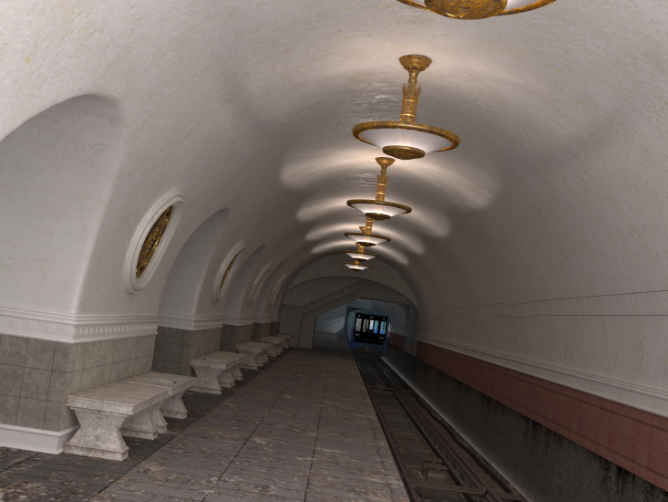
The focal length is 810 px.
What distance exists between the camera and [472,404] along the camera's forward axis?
1901 cm

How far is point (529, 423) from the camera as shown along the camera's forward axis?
44.4 feet

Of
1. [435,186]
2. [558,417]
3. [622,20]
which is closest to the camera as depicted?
[622,20]

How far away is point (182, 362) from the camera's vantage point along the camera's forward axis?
1297 cm

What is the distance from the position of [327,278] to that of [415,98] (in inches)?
987

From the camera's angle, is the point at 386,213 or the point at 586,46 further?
the point at 386,213

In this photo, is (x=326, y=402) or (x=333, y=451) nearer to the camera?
(x=333, y=451)

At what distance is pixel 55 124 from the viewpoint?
6367 millimetres

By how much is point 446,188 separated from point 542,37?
6.99m

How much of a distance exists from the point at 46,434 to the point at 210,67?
347cm

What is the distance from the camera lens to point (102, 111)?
6070 millimetres

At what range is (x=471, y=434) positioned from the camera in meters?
18.6

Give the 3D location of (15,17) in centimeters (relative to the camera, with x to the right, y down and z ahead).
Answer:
(-161, -118, 403)

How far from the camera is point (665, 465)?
7860 mm

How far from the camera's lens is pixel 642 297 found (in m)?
8.58

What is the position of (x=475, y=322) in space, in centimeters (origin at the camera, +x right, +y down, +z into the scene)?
(330, 168, 1908)

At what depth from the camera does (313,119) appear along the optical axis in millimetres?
9629

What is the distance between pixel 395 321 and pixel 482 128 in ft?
120

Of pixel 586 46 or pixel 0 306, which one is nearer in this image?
pixel 586 46

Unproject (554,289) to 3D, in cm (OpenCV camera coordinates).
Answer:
(318, 56, 1183)

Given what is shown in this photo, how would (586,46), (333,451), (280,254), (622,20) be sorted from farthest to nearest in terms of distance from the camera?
(280,254), (333,451), (586,46), (622,20)

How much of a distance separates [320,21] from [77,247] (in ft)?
9.39

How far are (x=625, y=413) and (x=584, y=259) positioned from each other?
6.46 ft
